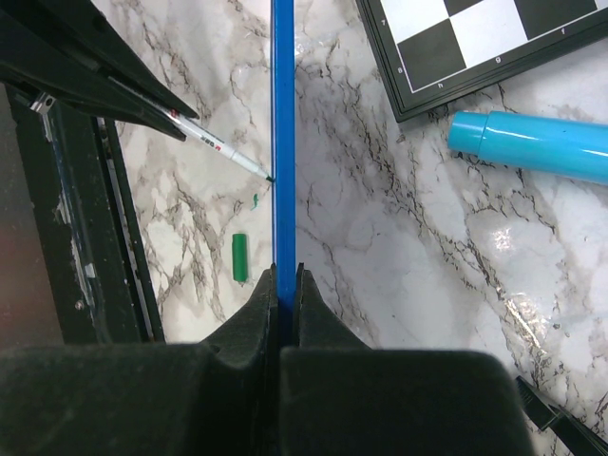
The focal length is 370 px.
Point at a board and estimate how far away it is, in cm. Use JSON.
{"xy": [440, 49], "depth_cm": 24.2}
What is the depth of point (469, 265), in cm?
26.3
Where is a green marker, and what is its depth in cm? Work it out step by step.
Position in the image: (239, 239)
Endpoints: (239, 234), (239, 282)
Size in the image = 282 - 234 = 48 px
Real size ≈ 4.3 cm
Depth = focal length · real size / size in the image = 370 · 4.3 / 48 = 33.1 cm
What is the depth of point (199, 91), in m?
0.34
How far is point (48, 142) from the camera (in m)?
0.43
